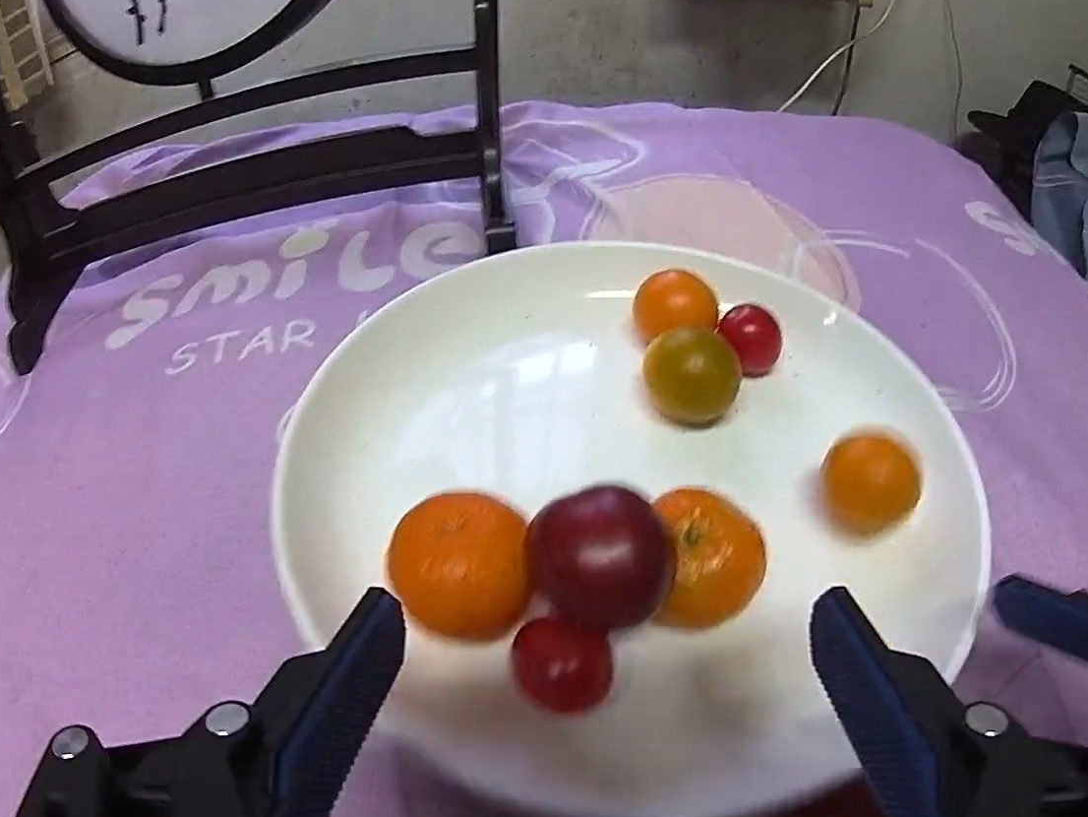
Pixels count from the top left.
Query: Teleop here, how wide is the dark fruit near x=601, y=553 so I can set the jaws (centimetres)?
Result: Approx. 3.7 cm
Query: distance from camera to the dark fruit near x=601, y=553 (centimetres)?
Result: Approx. 14.6 cm
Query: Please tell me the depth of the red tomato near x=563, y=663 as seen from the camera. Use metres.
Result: Approx. 0.152 m
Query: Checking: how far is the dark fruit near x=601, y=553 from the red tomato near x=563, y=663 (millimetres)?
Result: Approx. 34 mm
